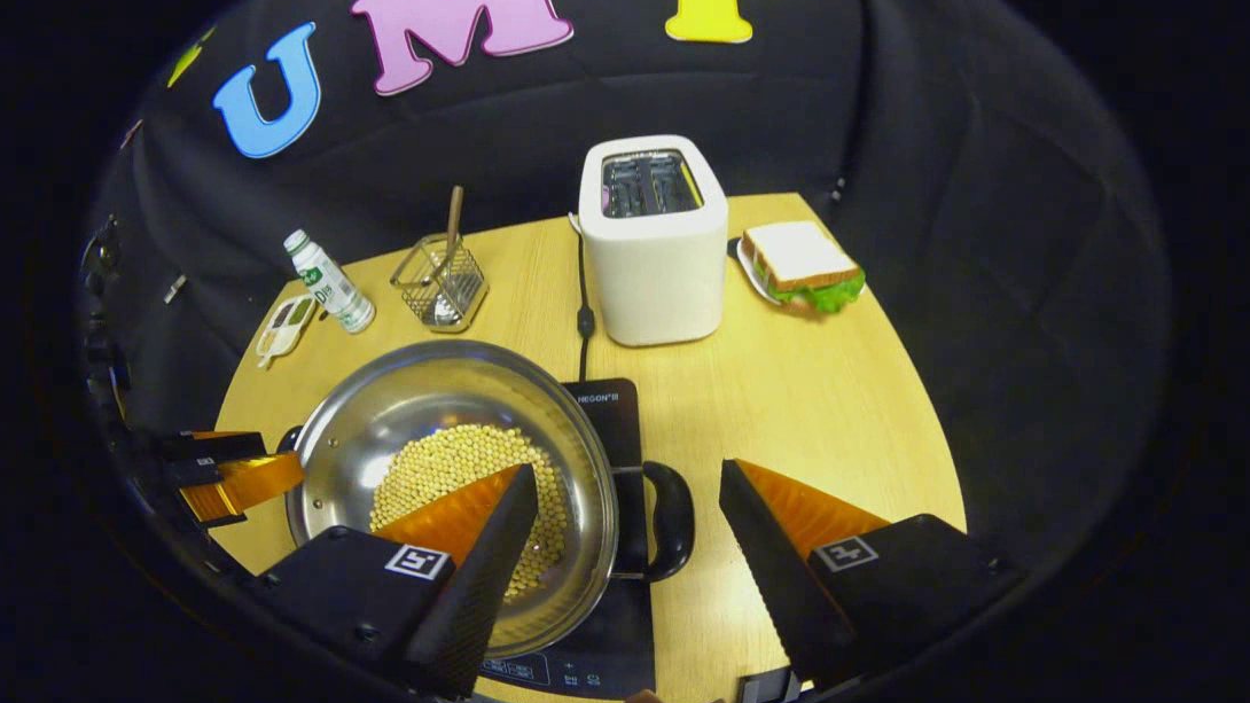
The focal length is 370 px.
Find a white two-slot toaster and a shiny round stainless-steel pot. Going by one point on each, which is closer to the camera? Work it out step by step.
White two-slot toaster: at (654, 241), depth ≈ 26.5 cm
Shiny round stainless-steel pot: at (369, 429), depth ≈ 24.0 cm
Depths: 24.0 < 26.5
Closer: shiny round stainless-steel pot
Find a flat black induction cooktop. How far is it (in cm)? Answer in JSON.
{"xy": [604, 401], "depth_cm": 29.4}
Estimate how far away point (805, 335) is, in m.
0.35
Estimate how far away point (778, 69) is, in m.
0.51
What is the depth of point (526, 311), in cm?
46.2
